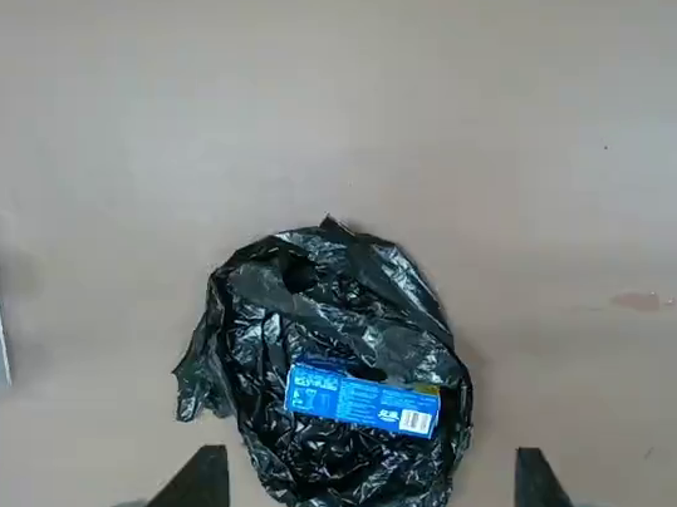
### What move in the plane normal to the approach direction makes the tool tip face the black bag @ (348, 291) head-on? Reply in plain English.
Correction is 2.1 inches left and 0.4 inches up.

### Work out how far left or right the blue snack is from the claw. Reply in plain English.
Roughly 1.7 inches left for the blue snack.

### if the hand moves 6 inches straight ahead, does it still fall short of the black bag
yes

